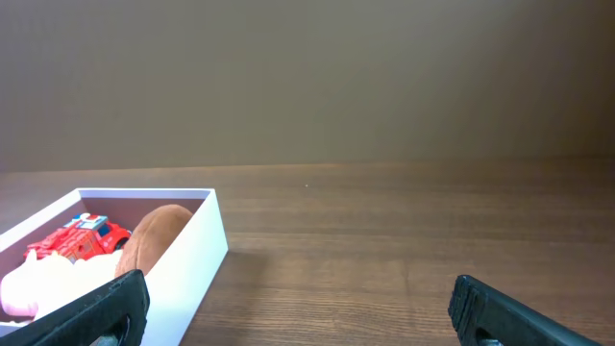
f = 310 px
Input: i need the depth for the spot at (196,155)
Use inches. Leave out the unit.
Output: 25.5
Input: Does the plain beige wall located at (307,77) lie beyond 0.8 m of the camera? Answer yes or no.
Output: no
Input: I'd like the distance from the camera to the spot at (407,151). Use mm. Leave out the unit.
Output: 603
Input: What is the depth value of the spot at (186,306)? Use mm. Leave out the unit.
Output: 298
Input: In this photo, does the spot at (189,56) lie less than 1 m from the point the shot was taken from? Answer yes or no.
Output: yes
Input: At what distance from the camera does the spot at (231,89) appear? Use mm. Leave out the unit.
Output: 579
